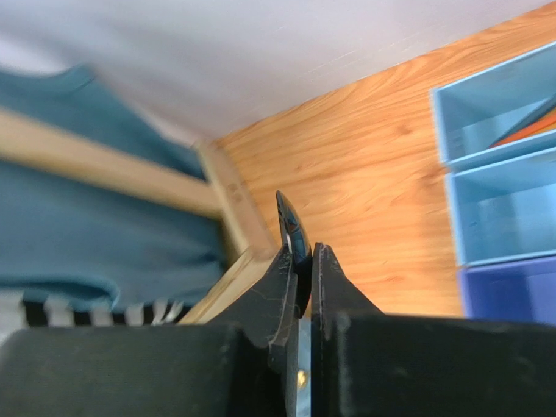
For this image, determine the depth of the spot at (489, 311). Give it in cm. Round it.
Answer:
30 centimetres.
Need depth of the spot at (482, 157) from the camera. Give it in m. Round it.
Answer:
It's 0.29 metres away.
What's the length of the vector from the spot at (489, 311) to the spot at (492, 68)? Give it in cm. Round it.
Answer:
My estimate is 20 centimetres.
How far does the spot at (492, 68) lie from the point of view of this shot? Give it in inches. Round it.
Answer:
12 inches.
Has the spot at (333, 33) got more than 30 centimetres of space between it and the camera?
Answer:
yes
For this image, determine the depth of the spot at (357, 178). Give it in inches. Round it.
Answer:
That's 18 inches.
